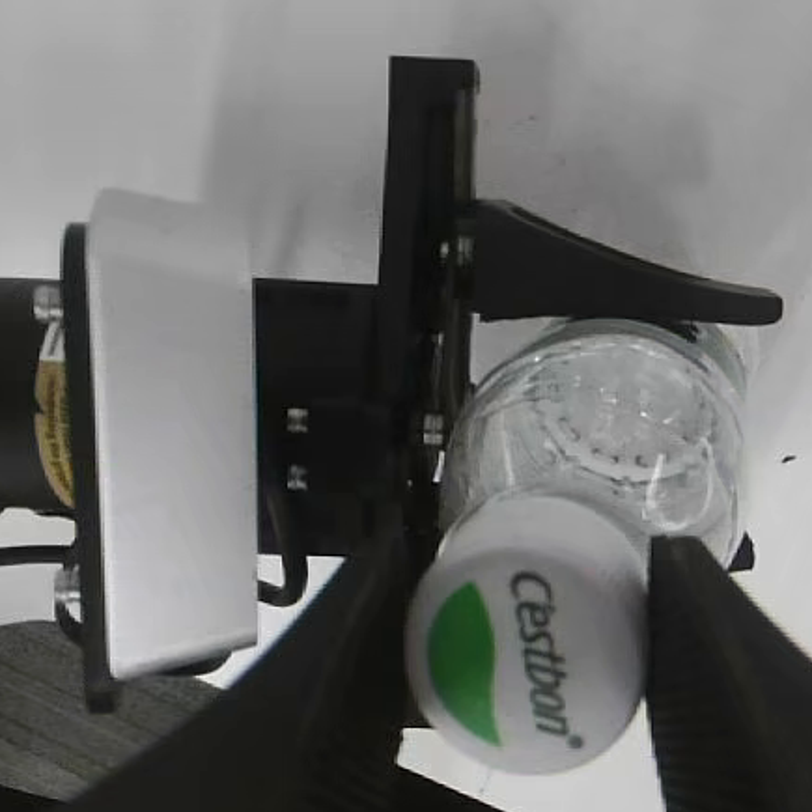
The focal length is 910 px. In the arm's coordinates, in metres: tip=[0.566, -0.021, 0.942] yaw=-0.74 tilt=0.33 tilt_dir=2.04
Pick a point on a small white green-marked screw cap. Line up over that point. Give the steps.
Small white green-marked screw cap: pixel (523, 648)
Going straight down, the gripper lands at: (531, 605)
Gap right in the picture ≈ 0.004 m
Gap up in the picture ≈ 0.003 m
Picture right, in the arm's axes = (cos(yaw), sin(yaw)) = (cos(-0.74), sin(-0.74)) = (0.738, -0.674)
Picture up, in the arm's axes = (-sin(yaw), cos(yaw)) = (0.674, 0.738)
Move = gap right · picture right + gap up · picture up = 0.004 · (0.738, -0.674) + 0.003 · (0.674, 0.738) = (0.005, 0.000) m
Target = tip + move = (0.566, -0.021) + (0.005, 0.000) = (0.571, -0.021) m
Length of the move = √(0.005² + 0.000²) = 0.005 m
Lined up before the move (within 0.02 m)? 0.005 < 0.02, so yes
